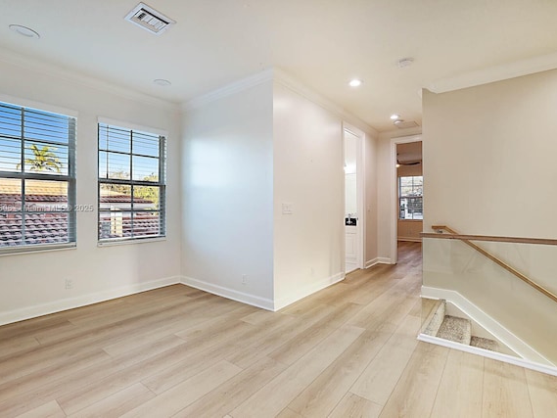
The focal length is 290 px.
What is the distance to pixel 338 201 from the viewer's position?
15.4 feet

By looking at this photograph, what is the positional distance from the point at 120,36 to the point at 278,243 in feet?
8.56

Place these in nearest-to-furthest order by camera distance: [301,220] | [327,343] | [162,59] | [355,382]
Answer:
[355,382], [327,343], [162,59], [301,220]

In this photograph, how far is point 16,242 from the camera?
3.18 m

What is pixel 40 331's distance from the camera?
290 cm

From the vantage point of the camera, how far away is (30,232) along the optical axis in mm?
3283

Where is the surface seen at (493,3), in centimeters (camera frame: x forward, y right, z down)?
(224, 167, -160)

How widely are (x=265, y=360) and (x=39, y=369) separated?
5.65ft

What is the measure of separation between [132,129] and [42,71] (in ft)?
3.63

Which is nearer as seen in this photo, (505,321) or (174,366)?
(174,366)

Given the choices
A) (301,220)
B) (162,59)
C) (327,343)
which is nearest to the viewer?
(327,343)

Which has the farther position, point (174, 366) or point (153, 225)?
point (153, 225)

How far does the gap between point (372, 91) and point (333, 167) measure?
1208 millimetres

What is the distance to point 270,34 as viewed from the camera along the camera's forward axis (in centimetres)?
266

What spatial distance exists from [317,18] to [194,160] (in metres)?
2.70

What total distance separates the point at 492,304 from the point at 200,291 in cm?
358

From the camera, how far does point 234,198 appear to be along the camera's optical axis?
12.6 ft

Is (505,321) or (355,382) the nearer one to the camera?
(355,382)

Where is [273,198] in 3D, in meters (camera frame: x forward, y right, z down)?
(3.42, -0.06, -0.13)

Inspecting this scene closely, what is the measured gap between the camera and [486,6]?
2.27 meters

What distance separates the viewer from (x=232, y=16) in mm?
2411

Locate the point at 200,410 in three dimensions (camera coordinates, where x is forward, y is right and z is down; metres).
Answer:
(1.76, -0.47, 1.22)

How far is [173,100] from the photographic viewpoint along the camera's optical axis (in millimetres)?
4401
